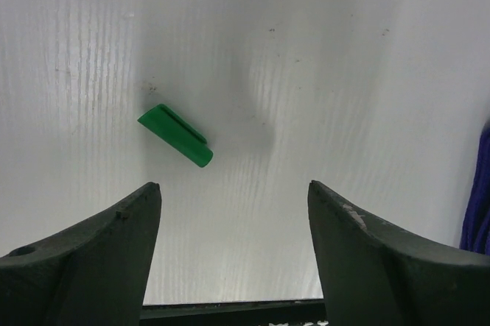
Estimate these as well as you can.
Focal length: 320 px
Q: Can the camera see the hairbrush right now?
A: No.
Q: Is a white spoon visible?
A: No.
